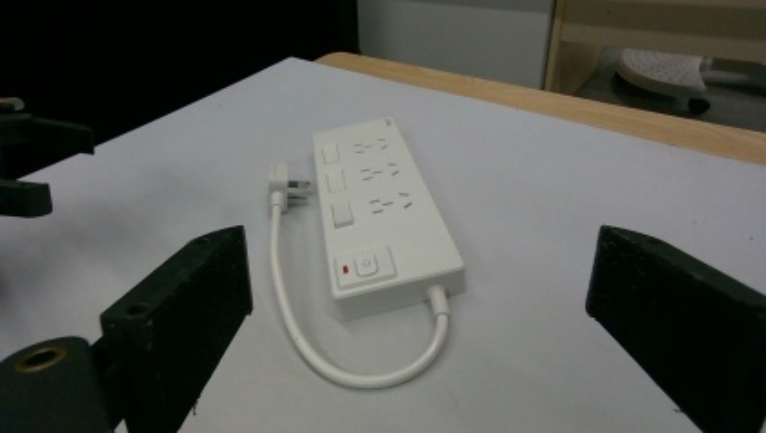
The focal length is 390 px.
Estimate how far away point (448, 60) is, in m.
1.605
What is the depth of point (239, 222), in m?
0.345
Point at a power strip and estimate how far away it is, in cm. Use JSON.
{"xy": [394, 257], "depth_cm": 25.8}
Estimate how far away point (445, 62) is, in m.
1.619
